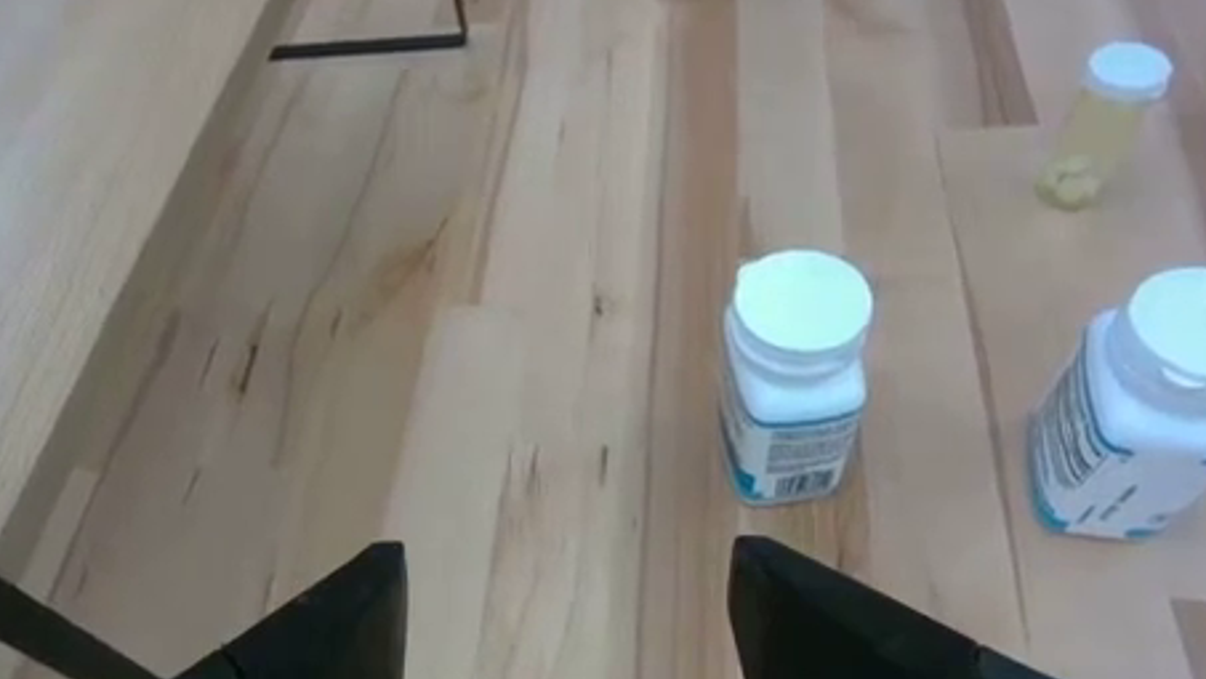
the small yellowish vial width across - 0.025 meters
